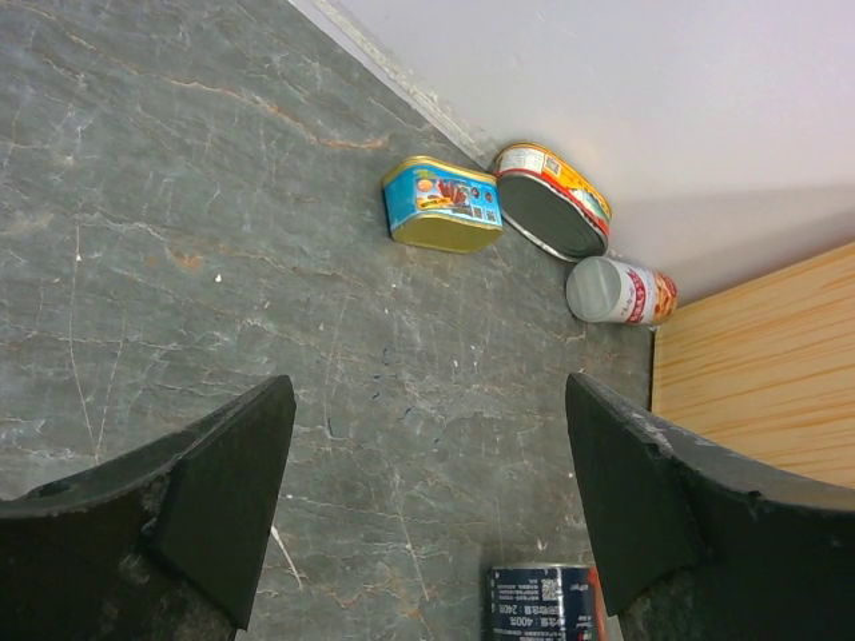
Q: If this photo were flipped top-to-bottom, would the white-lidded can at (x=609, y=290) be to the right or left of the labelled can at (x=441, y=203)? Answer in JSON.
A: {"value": "right"}
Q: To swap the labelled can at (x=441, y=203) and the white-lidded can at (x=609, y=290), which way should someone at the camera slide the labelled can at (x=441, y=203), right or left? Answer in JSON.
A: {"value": "right"}
